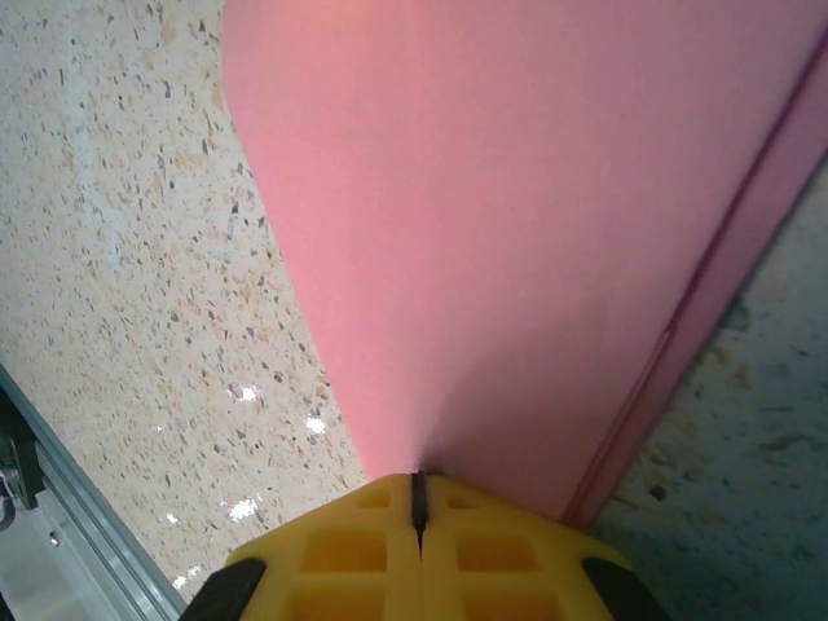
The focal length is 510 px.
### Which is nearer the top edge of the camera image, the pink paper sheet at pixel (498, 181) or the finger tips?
The pink paper sheet at pixel (498, 181)

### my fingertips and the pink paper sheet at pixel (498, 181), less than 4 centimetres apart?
No

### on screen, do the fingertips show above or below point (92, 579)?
Above

